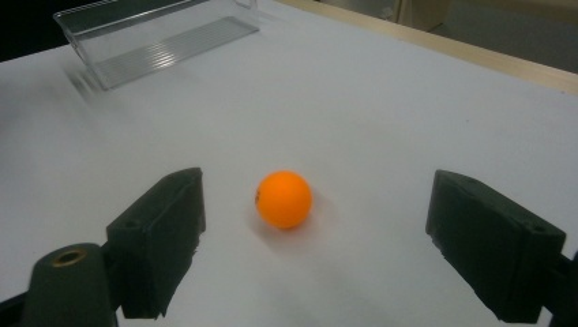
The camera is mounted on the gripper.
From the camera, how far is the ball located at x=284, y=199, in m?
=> Depth: 0.199 m.
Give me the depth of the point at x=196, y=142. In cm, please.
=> The depth is 29.9 cm.
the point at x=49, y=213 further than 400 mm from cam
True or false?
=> false
